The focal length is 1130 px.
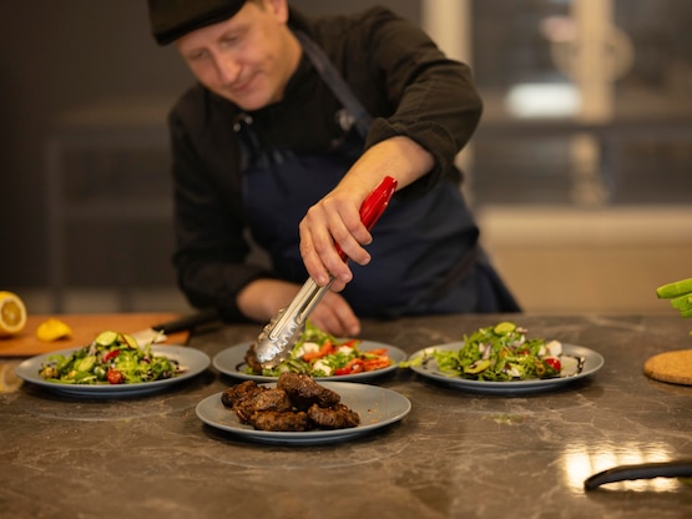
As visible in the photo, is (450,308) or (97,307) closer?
(450,308)

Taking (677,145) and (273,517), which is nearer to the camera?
(273,517)

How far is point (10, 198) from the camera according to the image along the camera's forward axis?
5400 millimetres

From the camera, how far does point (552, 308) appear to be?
17.7 feet

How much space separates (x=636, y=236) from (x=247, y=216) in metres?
3.65

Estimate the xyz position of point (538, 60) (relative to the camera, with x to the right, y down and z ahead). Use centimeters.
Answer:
(98, -102, 577)

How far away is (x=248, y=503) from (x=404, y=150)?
0.88 meters

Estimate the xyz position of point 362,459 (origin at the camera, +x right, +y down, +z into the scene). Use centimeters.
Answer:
(2, 25, 142)

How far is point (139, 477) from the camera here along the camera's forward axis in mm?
1378

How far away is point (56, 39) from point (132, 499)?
4.38 meters

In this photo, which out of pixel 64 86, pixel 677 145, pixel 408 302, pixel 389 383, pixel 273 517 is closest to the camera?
pixel 273 517

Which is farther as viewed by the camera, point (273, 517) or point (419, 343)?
point (419, 343)

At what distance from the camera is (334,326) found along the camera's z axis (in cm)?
222

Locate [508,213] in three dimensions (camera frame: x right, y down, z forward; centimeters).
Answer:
(87, -24, 604)

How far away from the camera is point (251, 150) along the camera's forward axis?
2505 mm

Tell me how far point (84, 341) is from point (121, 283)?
3390 mm

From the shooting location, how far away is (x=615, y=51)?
5.68 meters

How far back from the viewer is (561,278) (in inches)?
220

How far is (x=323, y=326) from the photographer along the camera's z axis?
223 centimetres

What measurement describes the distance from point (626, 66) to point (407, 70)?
3.64 meters

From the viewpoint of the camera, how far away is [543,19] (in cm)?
571

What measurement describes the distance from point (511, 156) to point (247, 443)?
5020mm

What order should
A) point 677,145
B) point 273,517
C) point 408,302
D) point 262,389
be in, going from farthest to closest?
point 677,145
point 408,302
point 262,389
point 273,517
